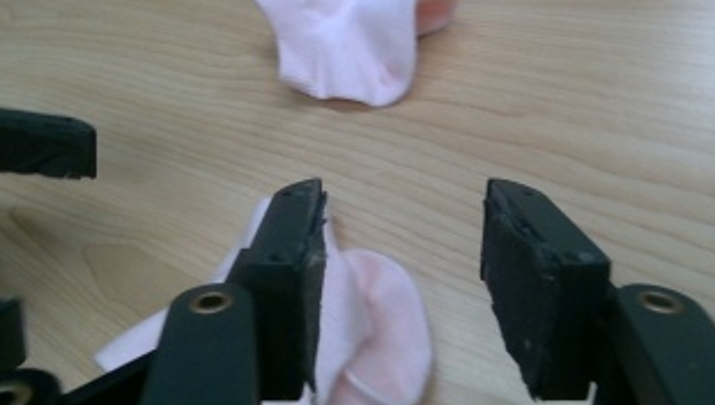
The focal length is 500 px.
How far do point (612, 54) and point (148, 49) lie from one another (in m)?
0.258

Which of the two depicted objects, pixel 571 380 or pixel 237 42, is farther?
pixel 237 42

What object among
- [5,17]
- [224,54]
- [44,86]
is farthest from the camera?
[5,17]

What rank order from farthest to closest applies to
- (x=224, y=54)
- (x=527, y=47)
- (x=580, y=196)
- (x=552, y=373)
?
1. (x=224, y=54)
2. (x=527, y=47)
3. (x=580, y=196)
4. (x=552, y=373)

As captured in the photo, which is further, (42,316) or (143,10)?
(143,10)

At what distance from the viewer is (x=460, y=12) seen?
256 mm

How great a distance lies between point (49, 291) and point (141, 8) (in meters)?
0.215

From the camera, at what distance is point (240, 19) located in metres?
0.301

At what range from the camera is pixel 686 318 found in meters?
0.066

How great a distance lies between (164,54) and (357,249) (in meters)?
0.192

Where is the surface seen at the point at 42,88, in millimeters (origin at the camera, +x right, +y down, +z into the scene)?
(-193, -70, 306)

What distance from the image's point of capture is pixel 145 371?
0.067 meters

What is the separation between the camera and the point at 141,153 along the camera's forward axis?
0.248 m

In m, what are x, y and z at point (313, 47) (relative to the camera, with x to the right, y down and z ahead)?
(-0.021, -0.074, 0.239)

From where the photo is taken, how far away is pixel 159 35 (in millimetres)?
312

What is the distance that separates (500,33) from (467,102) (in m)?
0.049

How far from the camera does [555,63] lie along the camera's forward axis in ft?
0.719

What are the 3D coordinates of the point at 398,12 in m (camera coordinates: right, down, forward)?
(0.019, -0.085, 0.223)

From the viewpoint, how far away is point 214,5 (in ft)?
1.044

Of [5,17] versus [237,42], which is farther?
[5,17]

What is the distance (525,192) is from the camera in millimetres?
95
